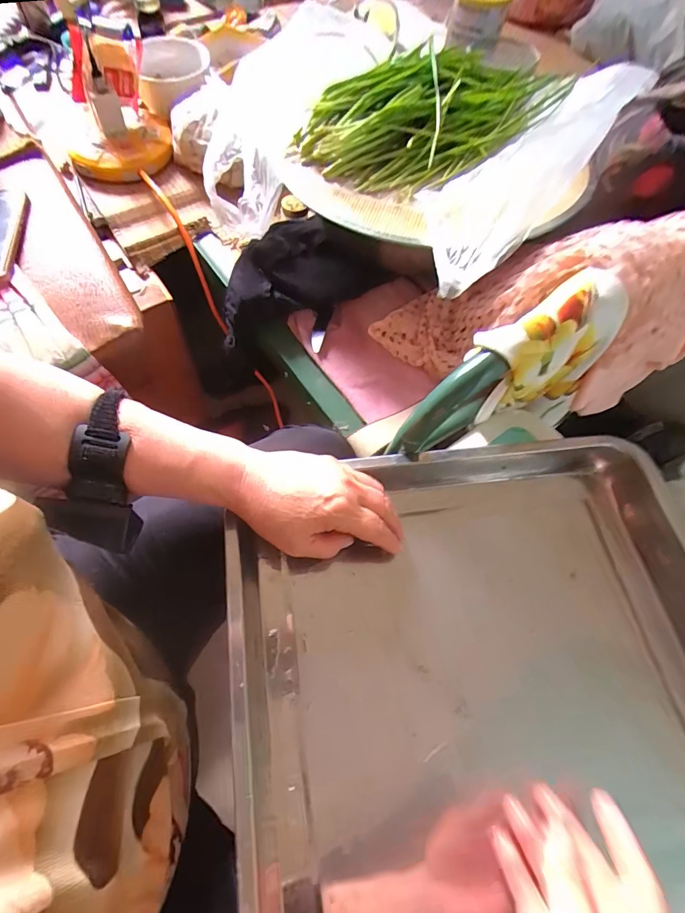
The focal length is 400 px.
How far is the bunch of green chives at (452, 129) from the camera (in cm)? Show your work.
Opposite edges: (324, 180), (560, 75)
Physical size ~ 29.7 cm
Size in the image = sqrt((560 - 324)**2 + (180 - 75)**2) = 258 px
Distance from the camera = focal length * physical size / size in the image = 400 * 29.7 / 258 = 46.0 cm
